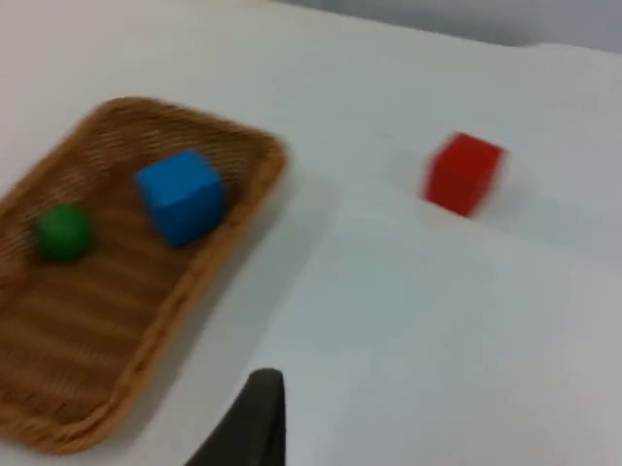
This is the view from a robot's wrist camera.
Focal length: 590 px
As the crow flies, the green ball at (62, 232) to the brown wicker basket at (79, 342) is 0.088 m.
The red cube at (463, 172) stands 0.049 m high.
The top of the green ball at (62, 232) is 0.050 m above the table.
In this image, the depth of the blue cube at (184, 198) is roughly 0.457 m.
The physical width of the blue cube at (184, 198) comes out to 0.063 m.
